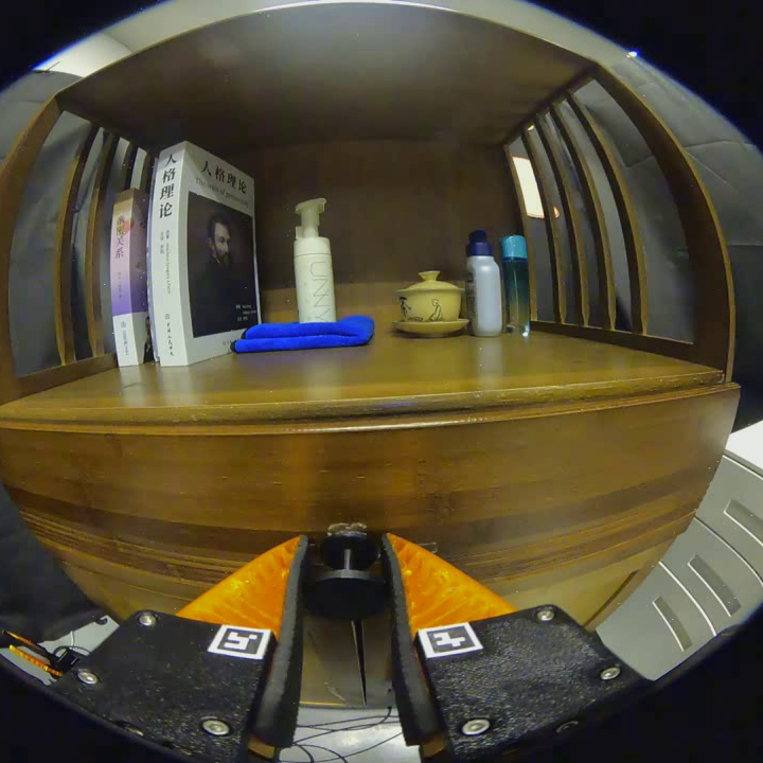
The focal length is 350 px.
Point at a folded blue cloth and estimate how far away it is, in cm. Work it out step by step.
Location: (307, 335)
Endpoints: (236, 342), (373, 329)
Size in pixels = sqrt((373 - 236)^2 + (342 - 329)^2) = 138 px
Physical size: about 14.3 cm
Depth = focal length * physical size / size in pixels = 350 * 14.3 / 138 = 36.3 cm
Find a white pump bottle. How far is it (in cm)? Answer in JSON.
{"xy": [314, 265], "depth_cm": 37.0}
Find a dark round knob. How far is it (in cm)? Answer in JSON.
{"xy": [345, 578], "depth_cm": 11.3}
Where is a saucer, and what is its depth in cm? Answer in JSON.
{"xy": [432, 329], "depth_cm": 36.4}
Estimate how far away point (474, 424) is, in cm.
14.3
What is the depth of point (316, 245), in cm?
36.4
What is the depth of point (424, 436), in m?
0.145
